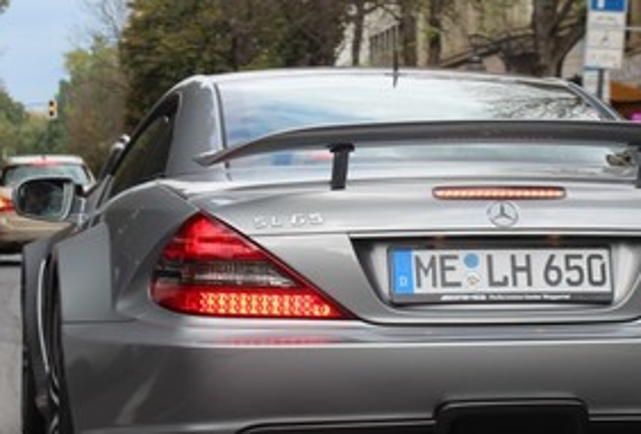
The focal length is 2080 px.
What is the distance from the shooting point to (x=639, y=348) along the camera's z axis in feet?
17.7

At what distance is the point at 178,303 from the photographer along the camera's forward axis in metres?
5.44

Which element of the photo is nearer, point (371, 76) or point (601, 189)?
point (601, 189)

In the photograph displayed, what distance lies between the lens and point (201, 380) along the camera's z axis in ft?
17.5

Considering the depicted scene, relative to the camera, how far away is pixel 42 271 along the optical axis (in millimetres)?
7714

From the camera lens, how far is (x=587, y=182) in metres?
5.58

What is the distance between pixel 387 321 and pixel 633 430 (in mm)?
706

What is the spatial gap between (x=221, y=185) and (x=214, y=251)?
280 mm

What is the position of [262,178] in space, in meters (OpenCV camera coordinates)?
(-0.16, -0.10, 5.63)

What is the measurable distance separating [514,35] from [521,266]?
128 ft

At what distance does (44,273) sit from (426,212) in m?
2.50

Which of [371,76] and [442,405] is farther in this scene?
[371,76]

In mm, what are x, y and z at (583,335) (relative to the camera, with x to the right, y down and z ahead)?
(681, 307, 5383)

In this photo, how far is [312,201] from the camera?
5428 mm

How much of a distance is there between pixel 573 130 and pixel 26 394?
12.1 ft

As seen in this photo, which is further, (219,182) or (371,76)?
(371,76)

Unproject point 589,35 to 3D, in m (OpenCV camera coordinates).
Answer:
(2.73, -1.84, 20.97)

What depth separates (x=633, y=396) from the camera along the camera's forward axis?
538cm

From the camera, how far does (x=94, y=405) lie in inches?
222

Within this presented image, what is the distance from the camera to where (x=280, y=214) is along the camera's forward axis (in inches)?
213

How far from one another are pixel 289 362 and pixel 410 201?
0.53 metres
